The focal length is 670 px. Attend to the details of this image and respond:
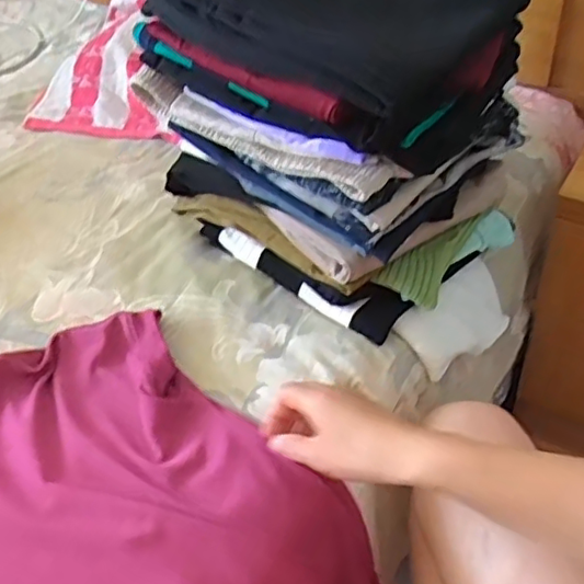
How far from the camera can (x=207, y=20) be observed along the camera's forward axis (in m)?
0.598

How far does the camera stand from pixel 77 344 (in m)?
0.695

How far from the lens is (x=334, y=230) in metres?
0.648

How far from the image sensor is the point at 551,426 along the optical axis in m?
1.043

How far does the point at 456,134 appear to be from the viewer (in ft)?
1.984

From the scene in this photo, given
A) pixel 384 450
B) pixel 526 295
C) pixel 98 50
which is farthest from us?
pixel 98 50

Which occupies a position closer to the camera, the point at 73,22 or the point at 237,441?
the point at 237,441

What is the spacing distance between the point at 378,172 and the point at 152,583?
377mm

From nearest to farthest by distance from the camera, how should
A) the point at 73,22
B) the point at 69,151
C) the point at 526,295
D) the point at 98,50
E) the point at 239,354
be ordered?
1. the point at 239,354
2. the point at 526,295
3. the point at 69,151
4. the point at 98,50
5. the point at 73,22

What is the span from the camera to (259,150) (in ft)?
2.106

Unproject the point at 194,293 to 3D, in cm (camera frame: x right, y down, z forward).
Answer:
(-11.0, 0.2, 76.5)

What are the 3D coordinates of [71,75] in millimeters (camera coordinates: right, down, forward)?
(-374, -368, 1159)

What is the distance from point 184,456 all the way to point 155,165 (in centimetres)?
53.5

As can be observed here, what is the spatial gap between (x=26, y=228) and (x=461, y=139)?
57.5 cm

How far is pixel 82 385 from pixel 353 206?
316 millimetres

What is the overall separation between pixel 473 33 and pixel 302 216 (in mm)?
237

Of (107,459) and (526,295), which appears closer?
(107,459)

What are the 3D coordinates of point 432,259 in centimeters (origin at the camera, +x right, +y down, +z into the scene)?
(15.2, -3.5, 72.2)

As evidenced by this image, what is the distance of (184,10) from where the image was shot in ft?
2.006

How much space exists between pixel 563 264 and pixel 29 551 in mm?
695

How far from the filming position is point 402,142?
1.803 feet

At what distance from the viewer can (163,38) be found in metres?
0.634

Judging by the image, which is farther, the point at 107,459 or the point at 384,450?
the point at 107,459
